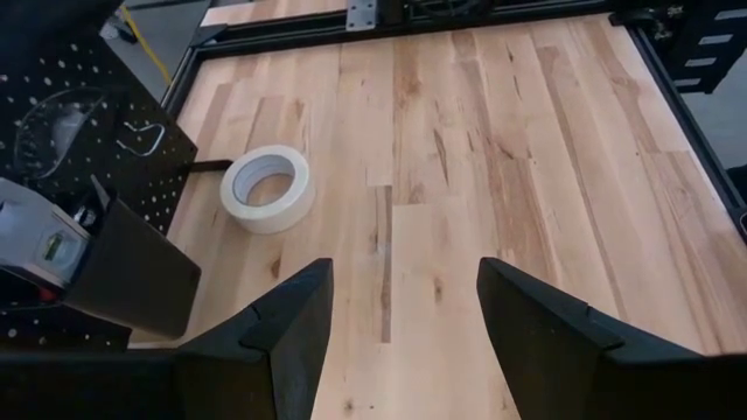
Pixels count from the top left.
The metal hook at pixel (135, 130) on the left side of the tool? yes
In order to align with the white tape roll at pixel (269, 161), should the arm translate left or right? left
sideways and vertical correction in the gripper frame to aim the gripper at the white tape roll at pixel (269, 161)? 15.4 centimetres left, 5.0 centimetres down
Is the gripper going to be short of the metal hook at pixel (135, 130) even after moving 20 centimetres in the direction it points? yes
